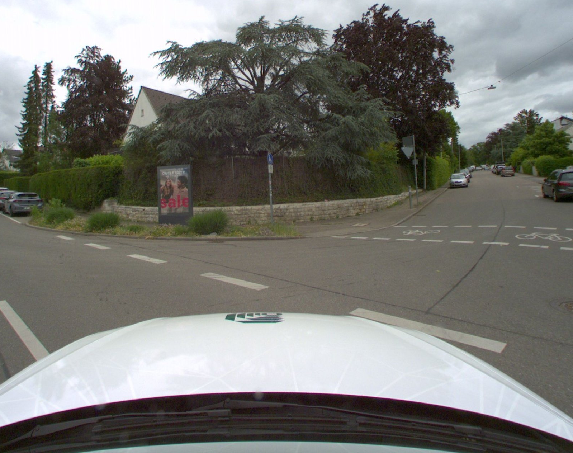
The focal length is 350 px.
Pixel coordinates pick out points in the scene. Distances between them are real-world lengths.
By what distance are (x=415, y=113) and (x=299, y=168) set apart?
15.8 m

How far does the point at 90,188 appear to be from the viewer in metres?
18.7

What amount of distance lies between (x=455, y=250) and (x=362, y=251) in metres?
1.96

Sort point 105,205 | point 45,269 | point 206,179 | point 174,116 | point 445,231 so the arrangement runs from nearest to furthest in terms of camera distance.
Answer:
1. point 45,269
2. point 445,231
3. point 174,116
4. point 206,179
5. point 105,205

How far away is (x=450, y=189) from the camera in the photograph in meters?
36.7

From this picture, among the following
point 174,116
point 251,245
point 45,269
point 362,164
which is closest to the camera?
point 45,269

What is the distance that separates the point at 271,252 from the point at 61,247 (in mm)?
6115

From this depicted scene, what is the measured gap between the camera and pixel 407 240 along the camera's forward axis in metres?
9.98

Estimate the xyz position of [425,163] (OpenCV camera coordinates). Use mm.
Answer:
(13477, -6346, 35495)

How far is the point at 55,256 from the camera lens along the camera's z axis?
316 inches

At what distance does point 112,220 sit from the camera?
1272 centimetres

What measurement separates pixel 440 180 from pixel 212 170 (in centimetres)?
3213

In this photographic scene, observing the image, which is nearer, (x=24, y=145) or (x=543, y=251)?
(x=543, y=251)

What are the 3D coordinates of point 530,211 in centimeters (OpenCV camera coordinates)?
(978, -72, 1535)

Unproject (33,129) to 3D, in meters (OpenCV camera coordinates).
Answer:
(-32.65, -12.12, 40.27)

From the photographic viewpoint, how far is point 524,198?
857 inches

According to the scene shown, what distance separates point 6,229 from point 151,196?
6413mm

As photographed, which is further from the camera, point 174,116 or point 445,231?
point 174,116

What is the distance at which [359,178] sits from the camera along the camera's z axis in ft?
57.2

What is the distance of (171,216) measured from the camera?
522 inches

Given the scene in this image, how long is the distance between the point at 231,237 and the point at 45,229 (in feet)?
28.3

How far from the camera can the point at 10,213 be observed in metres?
18.7

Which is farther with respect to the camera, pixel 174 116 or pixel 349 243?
pixel 174 116
